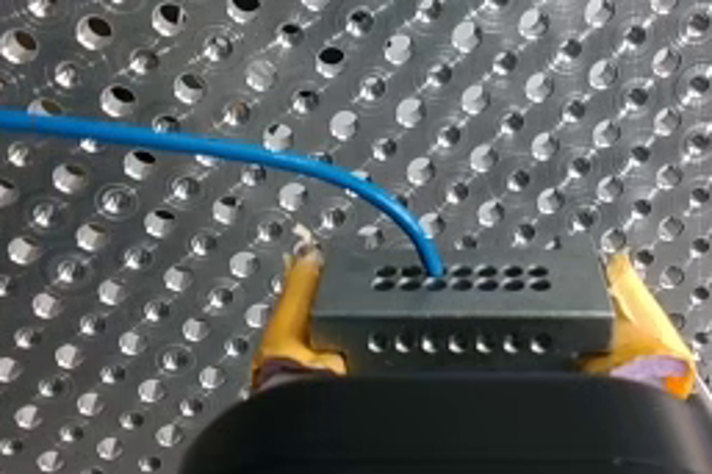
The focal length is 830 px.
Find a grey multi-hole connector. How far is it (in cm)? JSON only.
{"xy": [516, 314], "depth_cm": 11.3}
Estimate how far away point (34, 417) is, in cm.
27.7
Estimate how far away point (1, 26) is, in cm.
22.1
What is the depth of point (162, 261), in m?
0.26
